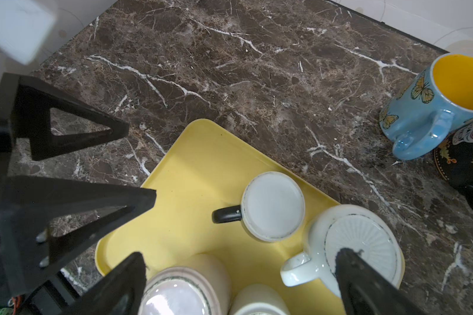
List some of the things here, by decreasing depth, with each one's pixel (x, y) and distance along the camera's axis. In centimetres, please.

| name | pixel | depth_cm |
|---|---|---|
| white mug | [356, 228] | 21.4 |
| white mug | [271, 208] | 21.3 |

